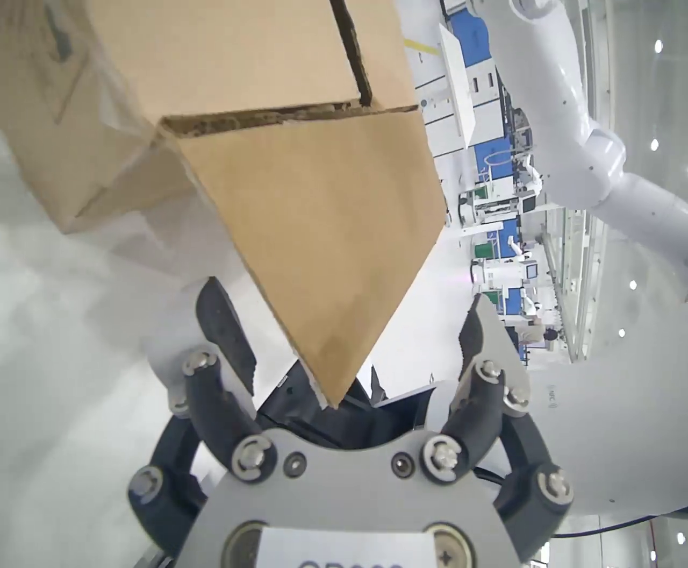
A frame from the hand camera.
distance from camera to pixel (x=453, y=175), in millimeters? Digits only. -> 4103
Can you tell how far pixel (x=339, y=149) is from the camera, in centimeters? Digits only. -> 13.9
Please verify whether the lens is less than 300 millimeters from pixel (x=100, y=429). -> yep
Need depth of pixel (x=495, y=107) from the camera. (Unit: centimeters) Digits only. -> 229.3
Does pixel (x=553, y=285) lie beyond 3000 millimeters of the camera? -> yep
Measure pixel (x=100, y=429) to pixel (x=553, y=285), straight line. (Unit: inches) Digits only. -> 290.3
